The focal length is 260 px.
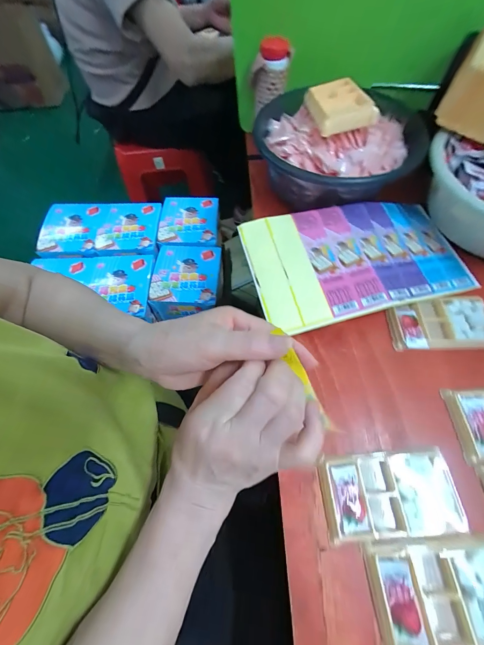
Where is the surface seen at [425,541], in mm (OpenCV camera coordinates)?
(181, 215, 260)

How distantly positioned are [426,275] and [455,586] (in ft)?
1.15

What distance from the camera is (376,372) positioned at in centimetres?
34.5

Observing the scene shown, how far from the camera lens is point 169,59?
0.67m

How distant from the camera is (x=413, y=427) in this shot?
1.021ft

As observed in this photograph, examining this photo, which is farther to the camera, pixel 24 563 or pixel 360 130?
pixel 360 130

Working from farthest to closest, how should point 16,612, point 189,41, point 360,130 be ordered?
1. point 189,41
2. point 360,130
3. point 16,612

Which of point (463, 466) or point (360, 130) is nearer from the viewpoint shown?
point (463, 466)

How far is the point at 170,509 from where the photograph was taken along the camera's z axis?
0.674ft

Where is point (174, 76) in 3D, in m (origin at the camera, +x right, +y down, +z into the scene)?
(-0.167, -0.606, 0.648)

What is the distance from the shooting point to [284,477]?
0.983ft

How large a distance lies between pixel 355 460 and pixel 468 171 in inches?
18.34

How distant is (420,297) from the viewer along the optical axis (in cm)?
36.5

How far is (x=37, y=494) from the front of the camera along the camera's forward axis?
0.577 feet

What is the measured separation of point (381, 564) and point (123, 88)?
111.8cm

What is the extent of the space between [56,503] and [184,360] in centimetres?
13.3

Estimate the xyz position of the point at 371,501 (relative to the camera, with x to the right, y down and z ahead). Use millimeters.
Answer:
(134, 186, 273)

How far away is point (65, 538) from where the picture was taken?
0.602 ft

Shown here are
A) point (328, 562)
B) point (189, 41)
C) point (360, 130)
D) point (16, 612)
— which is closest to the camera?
point (16, 612)

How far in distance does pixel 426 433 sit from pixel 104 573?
13.77 inches

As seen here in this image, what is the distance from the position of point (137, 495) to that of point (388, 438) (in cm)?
27.6

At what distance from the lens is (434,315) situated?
362 mm

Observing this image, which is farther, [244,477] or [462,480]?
[462,480]
